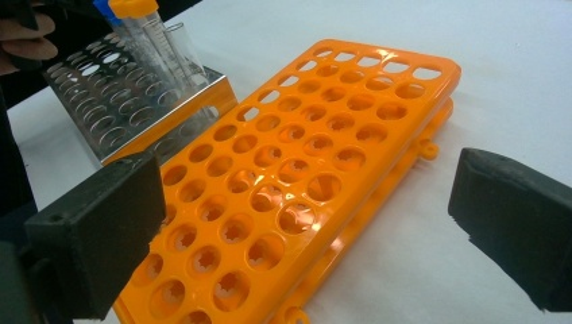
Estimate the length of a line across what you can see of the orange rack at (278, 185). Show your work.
Real size ≈ 12.3 cm
Edges: (207, 129), (352, 241)
Apparent size = √((352 − 207)² + (241 − 129)²) = 183 px
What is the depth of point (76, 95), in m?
0.26
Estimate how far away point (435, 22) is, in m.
0.33
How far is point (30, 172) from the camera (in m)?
0.33
